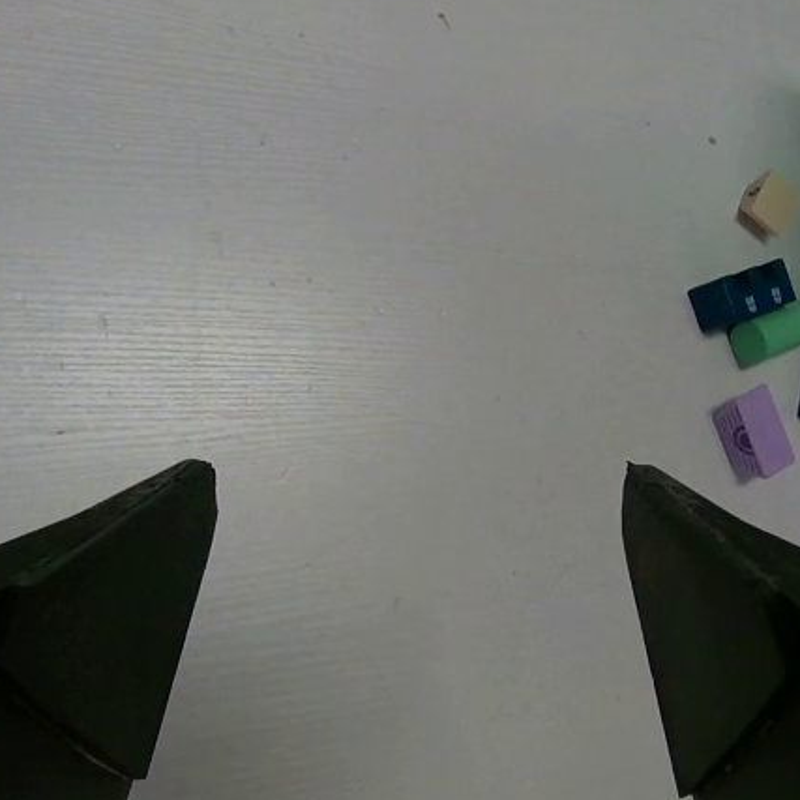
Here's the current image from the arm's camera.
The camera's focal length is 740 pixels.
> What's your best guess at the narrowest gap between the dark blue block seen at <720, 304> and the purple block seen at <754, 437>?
0.04 m
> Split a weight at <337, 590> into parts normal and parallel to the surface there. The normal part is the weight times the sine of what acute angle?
90 deg
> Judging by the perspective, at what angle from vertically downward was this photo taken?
23 deg
